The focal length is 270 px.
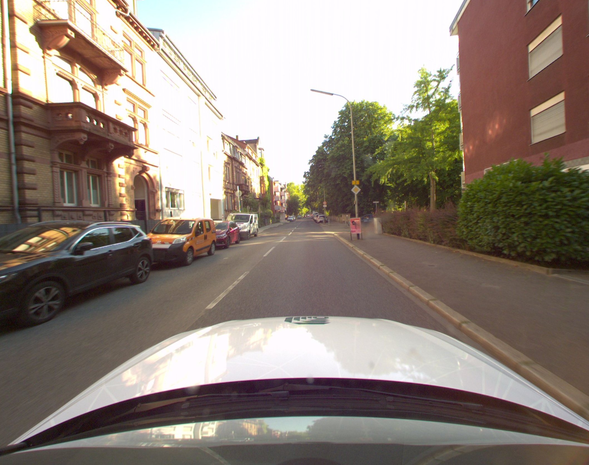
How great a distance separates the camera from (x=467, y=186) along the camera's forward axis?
7969 mm

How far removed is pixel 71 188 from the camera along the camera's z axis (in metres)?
11.9

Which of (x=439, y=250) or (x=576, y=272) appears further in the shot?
(x=439, y=250)

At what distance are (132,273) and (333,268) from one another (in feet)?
17.1

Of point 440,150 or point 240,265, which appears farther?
point 440,150

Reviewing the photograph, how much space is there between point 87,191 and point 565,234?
16.5m

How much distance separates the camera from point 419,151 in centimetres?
2261

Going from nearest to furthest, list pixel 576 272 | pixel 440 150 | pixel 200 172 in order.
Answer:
pixel 576 272, pixel 440 150, pixel 200 172

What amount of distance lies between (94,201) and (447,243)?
15714 mm

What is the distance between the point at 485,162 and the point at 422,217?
803cm

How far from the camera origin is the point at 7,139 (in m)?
9.26

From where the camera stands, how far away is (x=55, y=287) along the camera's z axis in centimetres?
486

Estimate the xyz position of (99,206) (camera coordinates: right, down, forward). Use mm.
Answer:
(-9349, -1236, 13223)

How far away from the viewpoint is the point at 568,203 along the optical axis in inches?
217

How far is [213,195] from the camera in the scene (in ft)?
94.3

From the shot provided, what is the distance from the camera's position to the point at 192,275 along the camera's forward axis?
309 inches

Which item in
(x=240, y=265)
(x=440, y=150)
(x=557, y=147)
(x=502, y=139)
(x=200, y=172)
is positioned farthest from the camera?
(x=200, y=172)

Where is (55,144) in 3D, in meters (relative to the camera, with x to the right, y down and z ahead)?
(-9.15, -3.33, 10.46)

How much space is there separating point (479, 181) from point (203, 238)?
9940mm

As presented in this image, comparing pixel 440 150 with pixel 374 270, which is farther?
pixel 440 150

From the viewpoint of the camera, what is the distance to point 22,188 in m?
9.54

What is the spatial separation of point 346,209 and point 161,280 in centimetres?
4346

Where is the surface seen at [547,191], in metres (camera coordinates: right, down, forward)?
(5.60, -0.89, 5.72)
